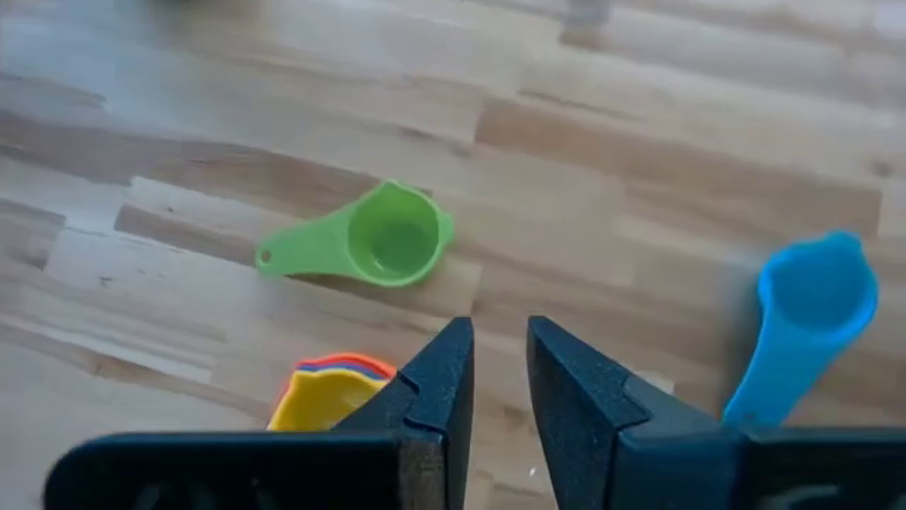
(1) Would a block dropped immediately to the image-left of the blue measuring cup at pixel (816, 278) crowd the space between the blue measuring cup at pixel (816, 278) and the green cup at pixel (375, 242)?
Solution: yes
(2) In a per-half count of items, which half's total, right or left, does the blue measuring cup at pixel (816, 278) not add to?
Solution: left
